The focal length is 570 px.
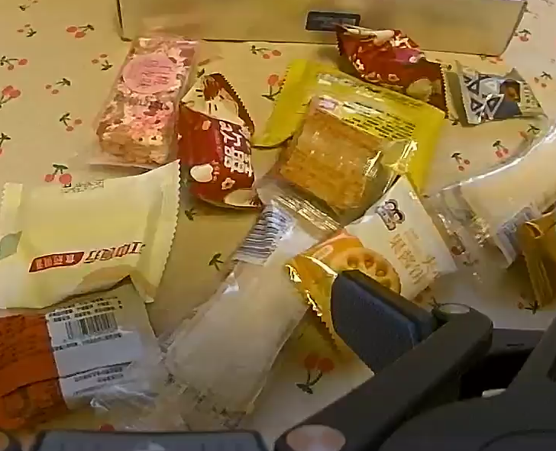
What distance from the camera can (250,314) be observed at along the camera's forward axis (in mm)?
221

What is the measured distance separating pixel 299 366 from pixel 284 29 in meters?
0.193

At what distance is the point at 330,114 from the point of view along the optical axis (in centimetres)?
27.5

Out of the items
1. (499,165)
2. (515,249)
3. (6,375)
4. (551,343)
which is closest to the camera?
(551,343)

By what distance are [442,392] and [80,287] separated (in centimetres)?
17.7

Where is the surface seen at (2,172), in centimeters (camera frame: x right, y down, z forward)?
(-13.8, -2.5, 26.2)

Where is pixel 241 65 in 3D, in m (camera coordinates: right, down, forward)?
(-0.019, -0.091, 0.316)

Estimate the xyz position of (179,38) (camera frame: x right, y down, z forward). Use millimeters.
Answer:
(-52, -100, 291)

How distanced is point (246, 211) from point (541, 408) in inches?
8.16

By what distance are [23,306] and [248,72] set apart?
17.7 cm

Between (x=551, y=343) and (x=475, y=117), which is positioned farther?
(x=475, y=117)

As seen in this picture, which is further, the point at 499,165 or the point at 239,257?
the point at 499,165

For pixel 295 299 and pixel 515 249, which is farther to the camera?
pixel 515 249

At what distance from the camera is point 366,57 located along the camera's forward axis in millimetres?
294

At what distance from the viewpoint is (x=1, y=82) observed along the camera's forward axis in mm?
292

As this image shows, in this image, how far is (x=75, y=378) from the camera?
20.2cm

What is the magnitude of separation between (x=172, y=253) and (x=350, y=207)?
0.265 ft

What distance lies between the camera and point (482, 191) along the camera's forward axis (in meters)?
0.267

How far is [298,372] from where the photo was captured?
228mm

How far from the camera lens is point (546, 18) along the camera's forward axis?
0.388m

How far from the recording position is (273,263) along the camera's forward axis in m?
0.229

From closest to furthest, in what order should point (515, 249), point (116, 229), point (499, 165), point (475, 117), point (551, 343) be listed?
point (551, 343)
point (116, 229)
point (515, 249)
point (499, 165)
point (475, 117)

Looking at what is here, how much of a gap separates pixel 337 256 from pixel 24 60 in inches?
8.60
